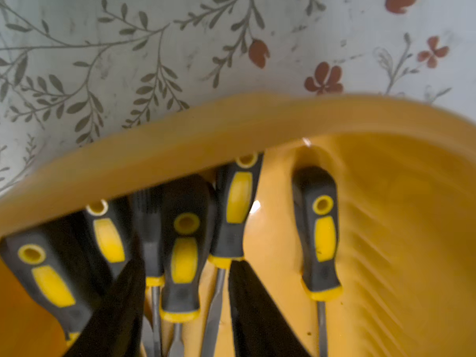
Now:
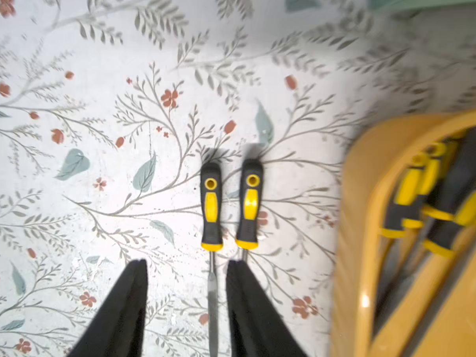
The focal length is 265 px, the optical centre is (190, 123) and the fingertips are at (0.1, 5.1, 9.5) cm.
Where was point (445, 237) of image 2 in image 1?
[178, 301]
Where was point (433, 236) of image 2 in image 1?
[167, 306]
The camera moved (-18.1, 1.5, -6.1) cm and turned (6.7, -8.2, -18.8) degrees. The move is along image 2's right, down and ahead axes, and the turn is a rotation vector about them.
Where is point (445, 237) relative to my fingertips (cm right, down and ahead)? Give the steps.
Same point in image 1: (178, 301)
Lens distortion: small
With the camera's turn undone = (178, 301) rotated by (-6.7, 8.2, 18.8) degrees = (149, 338)
Disparity in x = 149 - 445 = -296 px
Pixels from centre = 149 - 190 = -41 px
Depth = (focal length * move right - pixels from centre * move ahead) / disparity = (265 * (-18.1) - (-41) * (-6.1)) / (-296) = (-4796.5 - 250.1) / (-296) = -5046.6 / (-296) = 17.0 cm
Right of the camera: about 16.5 cm
Down from the camera: about 6.9 cm
Offset = (right, down, depth) - fingertips = (16.5, 6.9, 17.0) - (0.1, 5.1, 9.5) = (16.4, 1.8, 7.5) cm
Between the fingers? no
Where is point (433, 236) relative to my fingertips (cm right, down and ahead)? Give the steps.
Same point in image 1: (167, 306)
Lens distortion: small
With the camera's turn undone = (167, 306) rotated by (-6.7, 8.2, 18.8) degrees = (137, 338)
Disparity in x = 137 - 433 = -296 px
Pixels from centre = 137 - 190 = -53 px
Depth = (focal length * move right - pixels from centre * move ahead) / disparity = (265 * (-18.1) - (-53) * (-6.1)) / (-296) = (-4796.5 - 323.3) / (-296) = -5119.8 / (-296) = 17.3 cm
Right of the camera: about 16.0 cm
Down from the camera: about 6.9 cm
Offset = (right, down, depth) - fingertips = (16.0, 6.9, 17.3) - (0.1, 5.1, 9.5) = (15.9, 1.8, 7.8) cm
Between the fingers? no
